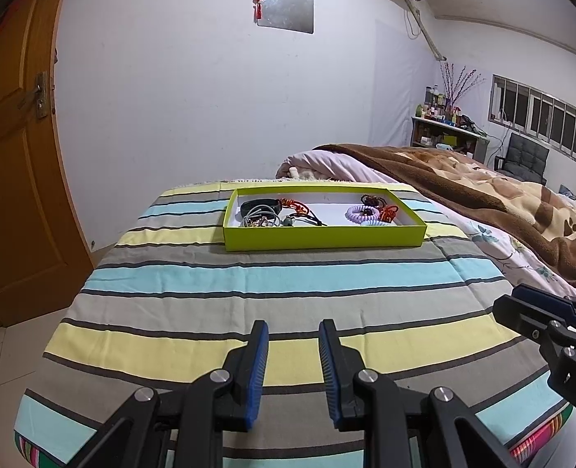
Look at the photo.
The distance from the shallow lime-green cardboard tray at <324, 235> to the striped bedspread at <254, 275> is 10.1 centimeters.
Given the spot at pixel <287, 341> and the striped bedspread at <254, 275>, the farther one from the lens is the striped bedspread at <254, 275>.
The estimated depth of the spot at pixel <231, 242> from the camera is 30.9 centimeters.
In this image, the depth of the shallow lime-green cardboard tray at <324, 235> is roughly 31.2 centimeters.
The segment joining the spot at pixel <262, 87> and the spot at pixel <437, 375> has a length of 149.3 centimeters.
Measured in 3D, the distance from the spot at pixel <287, 341> to the spot at pixel <183, 439> is 16.2 centimeters.
A straight line from the spot at pixel <231, 242> to the spot at pixel <203, 417> would be 26.2 centimeters long.
